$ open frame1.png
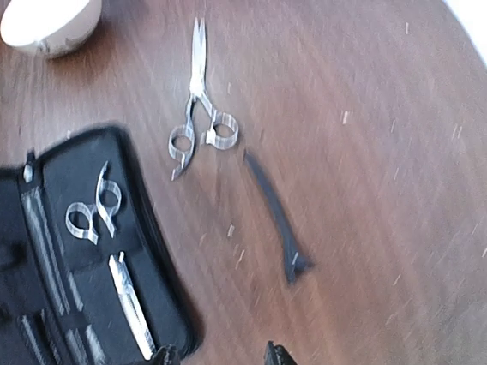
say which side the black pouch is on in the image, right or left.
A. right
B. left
B

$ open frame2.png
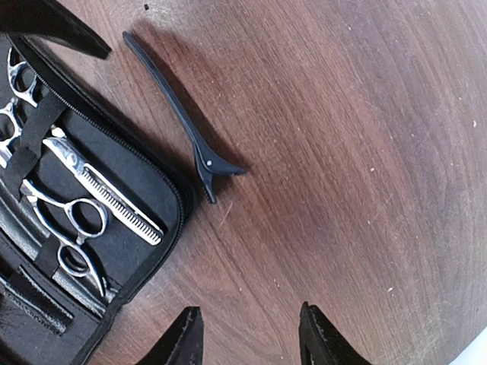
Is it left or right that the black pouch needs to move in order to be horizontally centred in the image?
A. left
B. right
B

